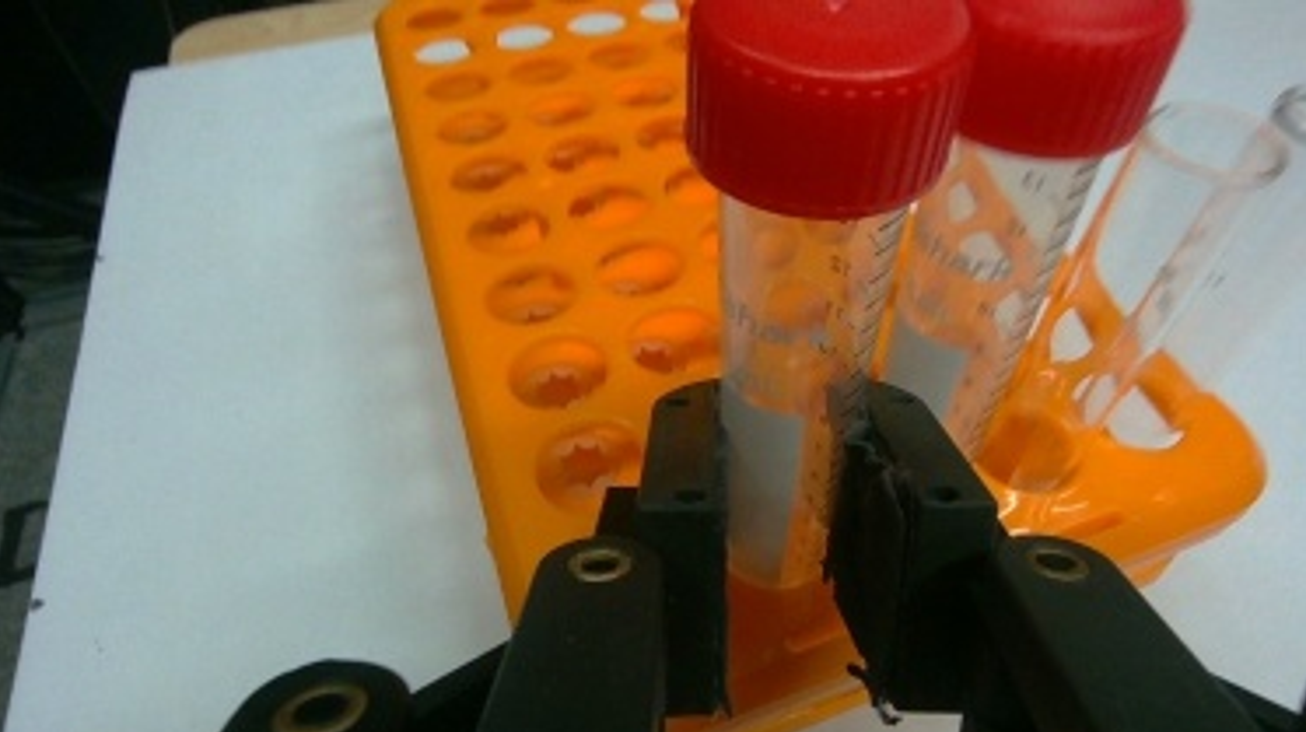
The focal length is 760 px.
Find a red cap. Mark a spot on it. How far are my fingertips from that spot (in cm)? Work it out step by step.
Where the fingertips would meet: pixel (776, 472), depth ≈ 11.4 cm
Red cap: pixel (828, 78), depth ≈ 4.6 cm
Forward = object depth - fingertip depth = 4.6 - 11.4 = -6.8 cm
Right of the fingertips ≈ -0.2 cm
Down from the fingertips ≈ -2.8 cm
Distance = sqrt(forward^2 + right^2 + down^2) = sqrt((-6.8)^2 + (-0.2)^2 + (-2.8)^2) = 7.4 cm
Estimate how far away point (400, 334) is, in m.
0.216
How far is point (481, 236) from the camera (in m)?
0.169
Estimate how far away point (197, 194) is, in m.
0.260
